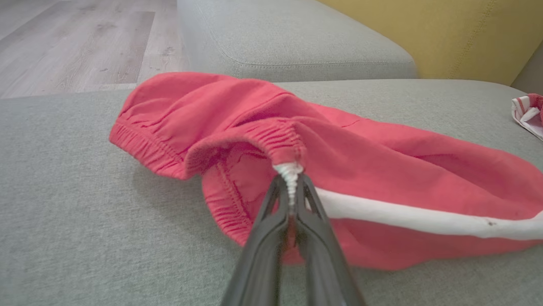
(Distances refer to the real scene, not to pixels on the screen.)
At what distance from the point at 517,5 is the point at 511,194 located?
0.650m

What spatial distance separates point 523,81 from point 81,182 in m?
1.070

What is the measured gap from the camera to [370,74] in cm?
60.5

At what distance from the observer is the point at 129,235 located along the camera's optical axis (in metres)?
0.156

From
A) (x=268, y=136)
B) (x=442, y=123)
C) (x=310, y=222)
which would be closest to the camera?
(x=310, y=222)

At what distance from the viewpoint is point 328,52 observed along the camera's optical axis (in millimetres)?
579

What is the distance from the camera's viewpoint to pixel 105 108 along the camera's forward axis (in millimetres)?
276

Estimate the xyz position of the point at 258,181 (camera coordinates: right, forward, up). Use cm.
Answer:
(-0.6, 12.6, -1.4)

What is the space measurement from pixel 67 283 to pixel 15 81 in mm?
1320

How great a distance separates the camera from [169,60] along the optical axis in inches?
51.26

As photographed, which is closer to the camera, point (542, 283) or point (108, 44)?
point (542, 283)

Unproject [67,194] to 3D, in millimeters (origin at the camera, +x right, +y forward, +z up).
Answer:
(-142, 178, -29)

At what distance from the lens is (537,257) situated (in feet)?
0.532

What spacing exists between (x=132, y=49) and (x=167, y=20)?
0.594m

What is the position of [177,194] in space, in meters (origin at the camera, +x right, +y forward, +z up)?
(-0.067, 0.182, -0.030)

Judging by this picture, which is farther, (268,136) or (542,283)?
(542,283)

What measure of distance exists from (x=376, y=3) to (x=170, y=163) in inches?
39.36

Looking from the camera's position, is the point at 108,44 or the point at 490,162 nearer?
the point at 490,162

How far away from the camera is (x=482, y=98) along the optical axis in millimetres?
393

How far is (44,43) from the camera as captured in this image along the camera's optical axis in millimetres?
1336

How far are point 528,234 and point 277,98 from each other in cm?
19.0

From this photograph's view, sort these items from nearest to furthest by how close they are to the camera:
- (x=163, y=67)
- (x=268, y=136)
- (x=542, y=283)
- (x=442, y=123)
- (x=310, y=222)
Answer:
(x=310, y=222)
(x=268, y=136)
(x=542, y=283)
(x=442, y=123)
(x=163, y=67)

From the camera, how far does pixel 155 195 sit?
180mm
